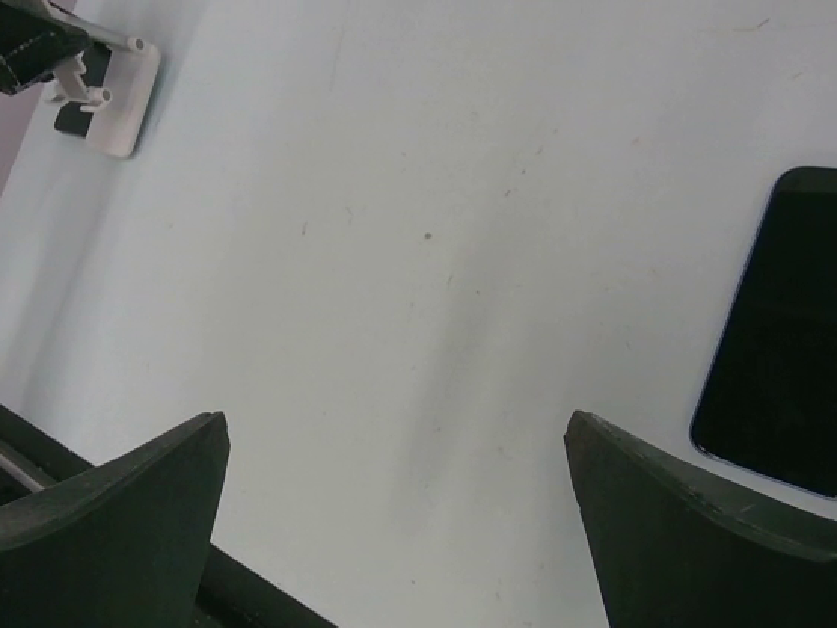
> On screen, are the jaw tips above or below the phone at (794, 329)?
Below.
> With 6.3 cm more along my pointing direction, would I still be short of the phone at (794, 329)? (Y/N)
Y.
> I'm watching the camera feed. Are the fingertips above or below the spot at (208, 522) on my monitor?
Above.
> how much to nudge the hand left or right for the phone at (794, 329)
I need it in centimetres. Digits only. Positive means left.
-18.2
